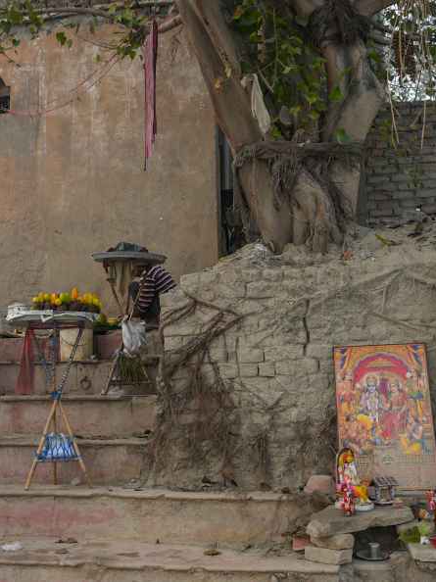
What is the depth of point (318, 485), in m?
5.01
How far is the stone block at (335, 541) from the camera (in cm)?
443.4
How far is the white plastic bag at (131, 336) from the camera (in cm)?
682.0
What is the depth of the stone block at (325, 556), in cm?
440.2
